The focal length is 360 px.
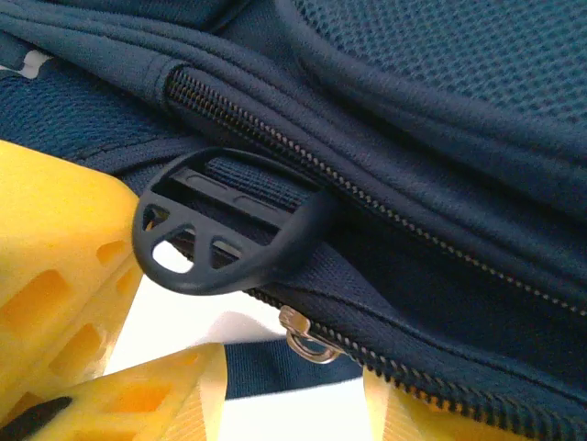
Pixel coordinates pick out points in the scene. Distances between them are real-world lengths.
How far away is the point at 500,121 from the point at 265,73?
0.050 m

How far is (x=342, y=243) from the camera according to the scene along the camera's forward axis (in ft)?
0.291

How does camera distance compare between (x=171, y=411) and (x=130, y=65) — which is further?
(x=130, y=65)

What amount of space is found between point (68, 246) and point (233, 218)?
0.032 m

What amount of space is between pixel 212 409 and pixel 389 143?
0.071m

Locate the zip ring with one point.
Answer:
[307,342]

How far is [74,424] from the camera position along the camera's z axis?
0.057 meters

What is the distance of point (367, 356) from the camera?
6.7 cm

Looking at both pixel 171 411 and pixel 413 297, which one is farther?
pixel 413 297

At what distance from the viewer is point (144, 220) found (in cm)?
7.0

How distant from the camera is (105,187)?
2.75 inches

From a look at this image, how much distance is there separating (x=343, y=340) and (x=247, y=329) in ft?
0.353

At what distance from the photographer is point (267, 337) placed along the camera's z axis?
0.165 metres

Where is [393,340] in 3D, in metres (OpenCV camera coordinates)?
(0.019, 0.022, 0.067)

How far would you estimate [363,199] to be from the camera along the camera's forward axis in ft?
0.257

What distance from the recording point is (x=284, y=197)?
0.259 ft

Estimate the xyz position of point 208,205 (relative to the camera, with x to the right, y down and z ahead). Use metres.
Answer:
(-0.019, -0.004, 0.079)

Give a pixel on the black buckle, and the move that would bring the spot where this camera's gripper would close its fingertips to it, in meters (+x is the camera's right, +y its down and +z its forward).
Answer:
(229, 234), offset (-0.013, -0.033, -0.024)
